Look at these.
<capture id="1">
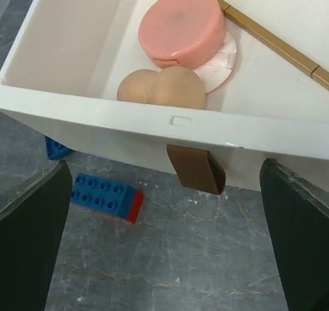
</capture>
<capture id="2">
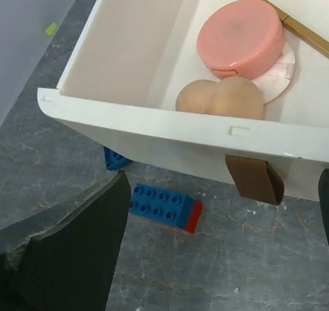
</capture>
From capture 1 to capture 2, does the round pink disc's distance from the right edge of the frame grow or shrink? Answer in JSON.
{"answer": "shrink"}
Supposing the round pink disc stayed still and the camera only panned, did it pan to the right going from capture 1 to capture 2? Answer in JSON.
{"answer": "no"}
